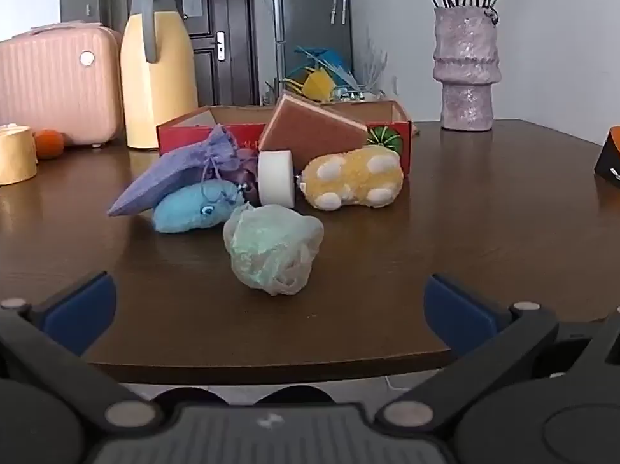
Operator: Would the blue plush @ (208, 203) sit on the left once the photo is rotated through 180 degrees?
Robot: No
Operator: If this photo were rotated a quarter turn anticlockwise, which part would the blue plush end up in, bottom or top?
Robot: Bottom
